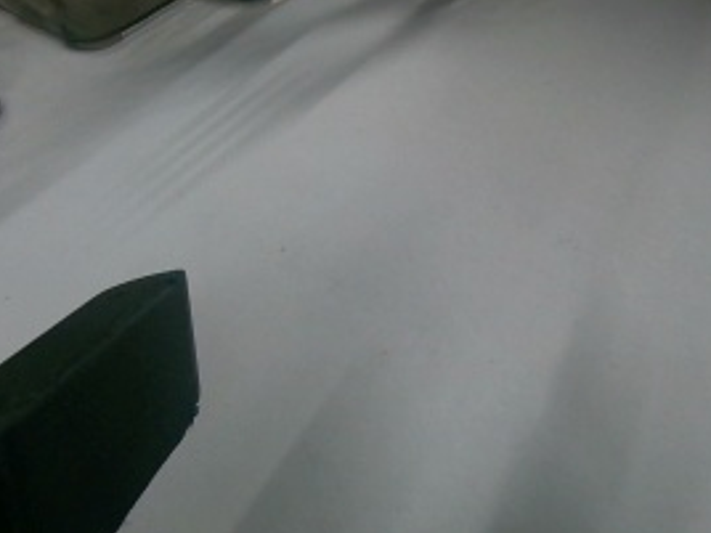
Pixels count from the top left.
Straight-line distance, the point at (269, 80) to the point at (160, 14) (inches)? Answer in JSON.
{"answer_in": 2.1}
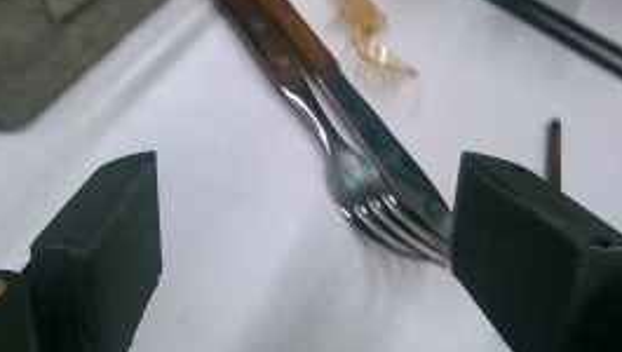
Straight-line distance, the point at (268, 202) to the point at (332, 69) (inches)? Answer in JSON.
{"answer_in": 2.9}
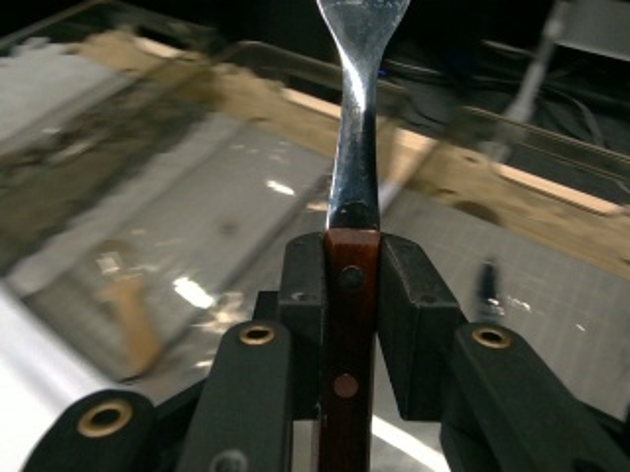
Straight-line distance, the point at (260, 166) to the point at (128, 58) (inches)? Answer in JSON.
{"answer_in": 9.1}
